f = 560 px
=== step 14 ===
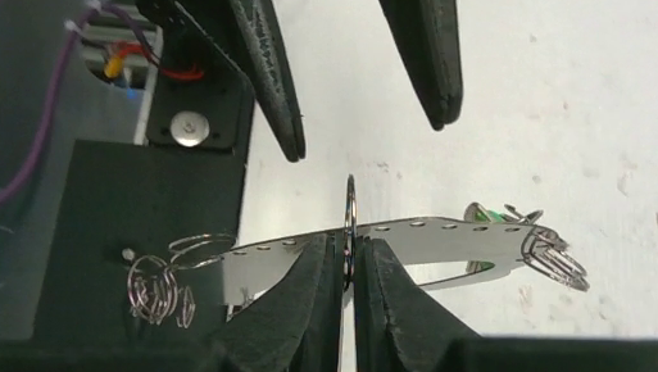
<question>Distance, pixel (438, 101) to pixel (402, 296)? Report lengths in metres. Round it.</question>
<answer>0.05 m</answer>
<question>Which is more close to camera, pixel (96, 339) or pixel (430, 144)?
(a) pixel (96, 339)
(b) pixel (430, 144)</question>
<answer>(a) pixel (96, 339)</answer>
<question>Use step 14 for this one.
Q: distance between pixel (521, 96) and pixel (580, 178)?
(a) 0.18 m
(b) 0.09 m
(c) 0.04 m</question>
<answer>(b) 0.09 m</answer>
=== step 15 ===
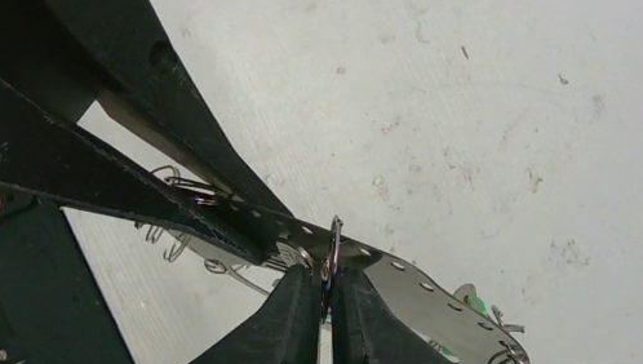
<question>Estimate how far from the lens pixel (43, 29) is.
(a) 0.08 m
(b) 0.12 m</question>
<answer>(b) 0.12 m</answer>
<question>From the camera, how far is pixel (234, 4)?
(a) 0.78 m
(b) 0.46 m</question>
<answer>(b) 0.46 m</answer>
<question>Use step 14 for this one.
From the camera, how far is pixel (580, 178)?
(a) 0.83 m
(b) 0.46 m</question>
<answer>(b) 0.46 m</answer>
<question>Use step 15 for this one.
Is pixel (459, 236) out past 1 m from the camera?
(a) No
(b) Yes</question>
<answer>(a) No</answer>
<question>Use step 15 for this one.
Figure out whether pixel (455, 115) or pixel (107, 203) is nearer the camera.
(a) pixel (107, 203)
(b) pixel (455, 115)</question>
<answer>(a) pixel (107, 203)</answer>
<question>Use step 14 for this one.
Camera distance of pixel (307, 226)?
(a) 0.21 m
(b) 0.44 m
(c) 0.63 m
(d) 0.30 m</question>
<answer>(b) 0.44 m</answer>
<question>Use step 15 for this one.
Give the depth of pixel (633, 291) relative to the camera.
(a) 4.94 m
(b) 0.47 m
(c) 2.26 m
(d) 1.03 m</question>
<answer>(b) 0.47 m</answer>
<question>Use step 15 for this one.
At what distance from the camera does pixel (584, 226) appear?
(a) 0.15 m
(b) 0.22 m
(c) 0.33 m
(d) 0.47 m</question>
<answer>(d) 0.47 m</answer>
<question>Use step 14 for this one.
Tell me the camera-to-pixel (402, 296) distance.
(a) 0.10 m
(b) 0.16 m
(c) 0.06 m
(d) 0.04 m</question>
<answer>(a) 0.10 m</answer>
